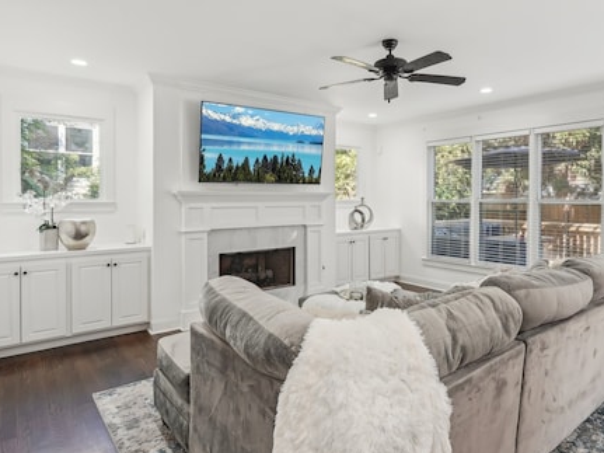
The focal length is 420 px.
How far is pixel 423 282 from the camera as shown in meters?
6.26

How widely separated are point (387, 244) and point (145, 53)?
4.29 m

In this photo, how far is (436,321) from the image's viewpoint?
1517 mm

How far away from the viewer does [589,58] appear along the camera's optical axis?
3372 mm

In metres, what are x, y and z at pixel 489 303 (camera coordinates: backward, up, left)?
(-1.71, -0.32, -0.78)

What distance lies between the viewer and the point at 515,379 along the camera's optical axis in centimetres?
176

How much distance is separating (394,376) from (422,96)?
4.30 m

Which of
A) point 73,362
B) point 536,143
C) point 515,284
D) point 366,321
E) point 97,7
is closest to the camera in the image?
point 366,321

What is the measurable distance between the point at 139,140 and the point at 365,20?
9.96 feet

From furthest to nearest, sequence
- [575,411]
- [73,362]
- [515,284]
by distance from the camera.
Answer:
[73,362]
[575,411]
[515,284]

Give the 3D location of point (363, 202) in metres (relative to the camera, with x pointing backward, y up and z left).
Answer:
(-6.81, 0.40, -1.02)

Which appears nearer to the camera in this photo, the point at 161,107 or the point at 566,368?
the point at 566,368

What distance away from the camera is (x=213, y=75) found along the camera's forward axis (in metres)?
4.24

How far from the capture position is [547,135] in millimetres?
4692

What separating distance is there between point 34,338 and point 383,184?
4951 millimetres

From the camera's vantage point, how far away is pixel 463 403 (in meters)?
1.52

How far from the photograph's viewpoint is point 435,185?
615 cm

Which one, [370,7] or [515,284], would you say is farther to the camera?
[370,7]

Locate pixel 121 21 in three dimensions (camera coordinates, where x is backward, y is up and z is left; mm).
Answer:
(-2998, 1434, 1249)

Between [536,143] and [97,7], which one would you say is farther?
[536,143]

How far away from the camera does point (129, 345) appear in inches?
165

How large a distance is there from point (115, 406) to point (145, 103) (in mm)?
2963

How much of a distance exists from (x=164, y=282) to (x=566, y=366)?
11.9ft
